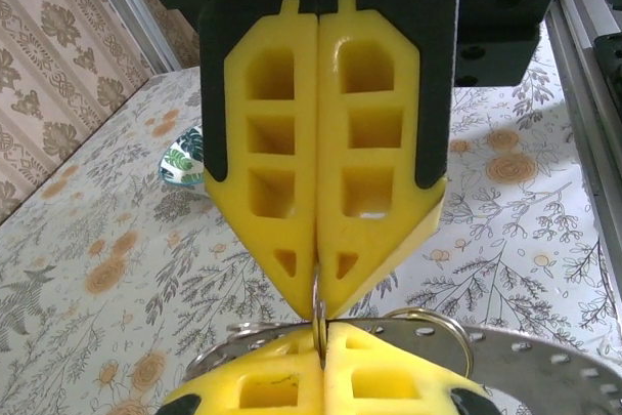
**How far ahead of your fingertips is the leaf-patterned bowl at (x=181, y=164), counting only the way the gripper faces? Roughly is fine.**
342 mm.

**What direction, left or right, puts the gripper in line with the leaf-patterned bowl?**
Left.

